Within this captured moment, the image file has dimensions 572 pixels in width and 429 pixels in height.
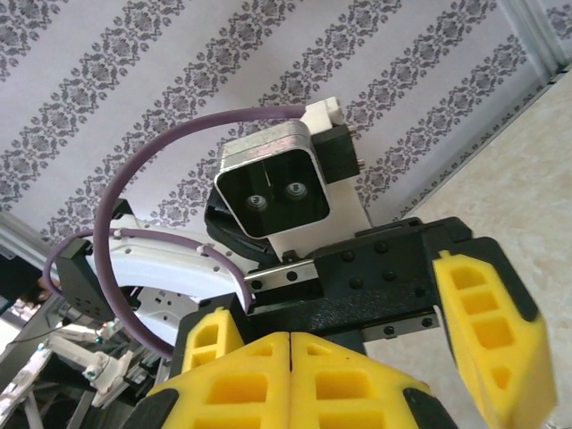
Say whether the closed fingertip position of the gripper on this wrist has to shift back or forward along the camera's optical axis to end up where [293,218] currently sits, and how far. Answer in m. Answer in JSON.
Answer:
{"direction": "forward", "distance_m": 0.067}

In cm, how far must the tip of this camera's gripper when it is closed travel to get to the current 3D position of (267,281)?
9.3

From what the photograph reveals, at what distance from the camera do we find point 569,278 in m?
0.415

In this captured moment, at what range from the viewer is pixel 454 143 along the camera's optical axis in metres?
0.776

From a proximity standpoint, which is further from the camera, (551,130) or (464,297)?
(551,130)

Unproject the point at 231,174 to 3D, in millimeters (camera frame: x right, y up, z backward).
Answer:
(-23, 18, -144)

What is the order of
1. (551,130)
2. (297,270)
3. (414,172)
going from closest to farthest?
(297,270)
(551,130)
(414,172)

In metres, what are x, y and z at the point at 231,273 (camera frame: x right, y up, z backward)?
(-0.047, -0.047, -0.305)

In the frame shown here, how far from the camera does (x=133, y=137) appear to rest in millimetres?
678

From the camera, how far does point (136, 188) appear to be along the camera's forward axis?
0.714 meters

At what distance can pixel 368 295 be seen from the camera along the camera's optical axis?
17.3 cm

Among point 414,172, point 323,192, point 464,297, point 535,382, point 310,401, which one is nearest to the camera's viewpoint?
point 310,401

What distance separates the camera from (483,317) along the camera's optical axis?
11.7cm

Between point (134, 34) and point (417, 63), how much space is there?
1.780ft

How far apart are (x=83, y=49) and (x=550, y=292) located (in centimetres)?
80.5

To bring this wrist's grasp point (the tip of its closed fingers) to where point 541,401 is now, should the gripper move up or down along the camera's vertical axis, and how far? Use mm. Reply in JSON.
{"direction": "down", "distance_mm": 19}

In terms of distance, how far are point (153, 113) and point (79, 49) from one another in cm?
15.7

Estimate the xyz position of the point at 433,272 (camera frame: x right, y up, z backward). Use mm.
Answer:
(63, -23, -149)

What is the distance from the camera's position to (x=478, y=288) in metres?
0.126

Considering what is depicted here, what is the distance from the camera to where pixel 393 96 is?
0.722 m

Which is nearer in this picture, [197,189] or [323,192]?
[323,192]

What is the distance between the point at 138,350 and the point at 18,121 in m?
0.956

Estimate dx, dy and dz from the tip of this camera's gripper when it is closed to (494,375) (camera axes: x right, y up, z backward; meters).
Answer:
(0.061, -0.011, -0.009)

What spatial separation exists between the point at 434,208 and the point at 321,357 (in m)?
0.670

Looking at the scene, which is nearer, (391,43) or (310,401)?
(310,401)

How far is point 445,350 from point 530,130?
0.439 m

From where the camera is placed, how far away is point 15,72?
614mm
